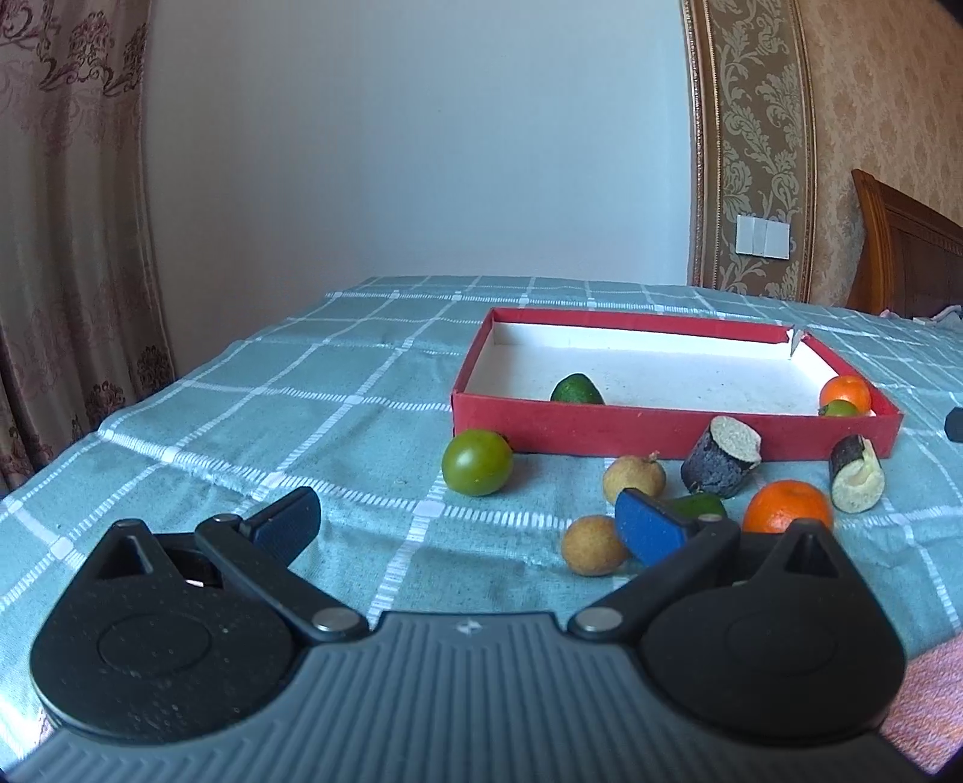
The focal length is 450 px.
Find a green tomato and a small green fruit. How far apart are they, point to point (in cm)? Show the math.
Green tomato: at (477, 463), depth ≈ 20.7 cm
Small green fruit: at (839, 409), depth ≈ 21.8 cm
Difference across the image ≈ 23.9 cm
Depth difference = 21.8 - 20.7 = 1.1 cm
Straight-line distance = √(difference across the image² + depth difference²) = √(23.9² + 1.1²) = 23.9 cm
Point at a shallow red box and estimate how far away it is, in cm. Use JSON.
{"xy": [661, 431], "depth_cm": 22.5}
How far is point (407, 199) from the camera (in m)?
0.87
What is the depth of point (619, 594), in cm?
6.6
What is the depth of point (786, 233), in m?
0.84
